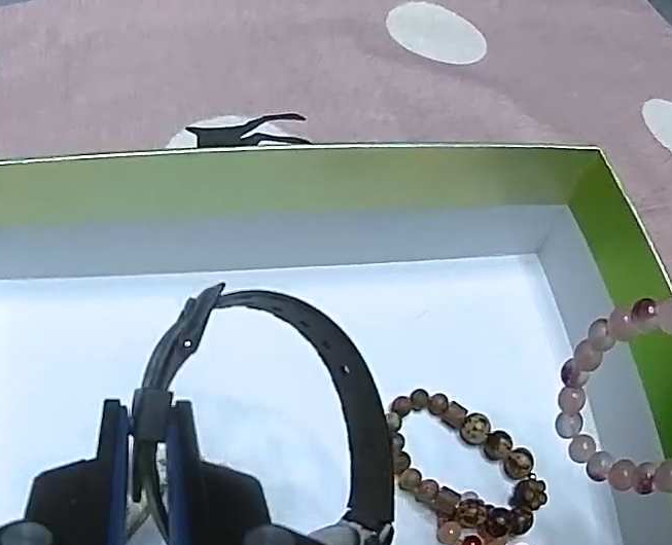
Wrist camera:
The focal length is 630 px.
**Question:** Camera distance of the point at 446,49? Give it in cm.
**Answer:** 40.0

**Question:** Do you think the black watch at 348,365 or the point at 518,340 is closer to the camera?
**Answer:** black watch at 348,365

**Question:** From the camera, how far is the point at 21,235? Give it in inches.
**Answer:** 8.6

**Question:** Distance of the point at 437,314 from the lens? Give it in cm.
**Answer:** 27.5

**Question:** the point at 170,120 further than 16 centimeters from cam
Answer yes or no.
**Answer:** Yes.

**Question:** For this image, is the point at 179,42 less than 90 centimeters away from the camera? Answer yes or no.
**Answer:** Yes.

